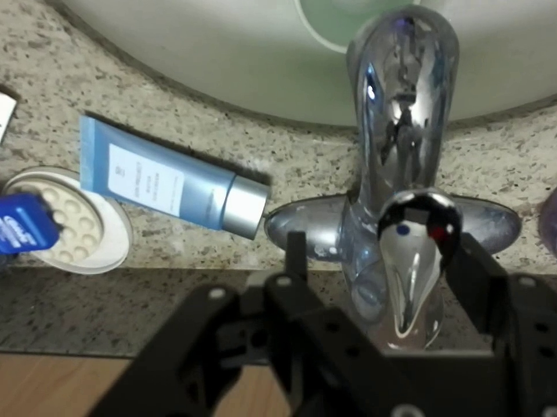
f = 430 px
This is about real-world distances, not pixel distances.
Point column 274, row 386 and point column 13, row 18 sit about 10 inches from each other.
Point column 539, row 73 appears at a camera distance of 10 inches.
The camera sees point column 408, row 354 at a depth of 4 inches.
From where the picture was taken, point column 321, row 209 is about 10 inches away.
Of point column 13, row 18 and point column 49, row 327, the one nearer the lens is point column 13, row 18.
